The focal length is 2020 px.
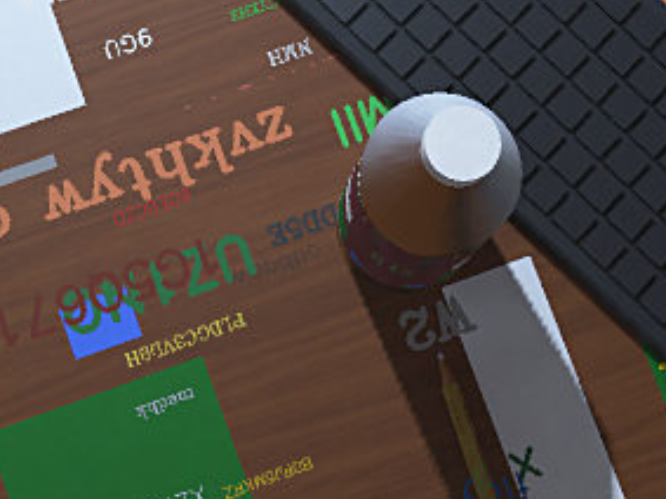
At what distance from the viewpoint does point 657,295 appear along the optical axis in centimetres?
96.6

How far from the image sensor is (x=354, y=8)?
97.5cm

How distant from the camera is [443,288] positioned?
3.199ft

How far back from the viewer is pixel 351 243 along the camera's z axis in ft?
3.06

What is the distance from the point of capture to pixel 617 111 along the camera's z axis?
97.8 cm
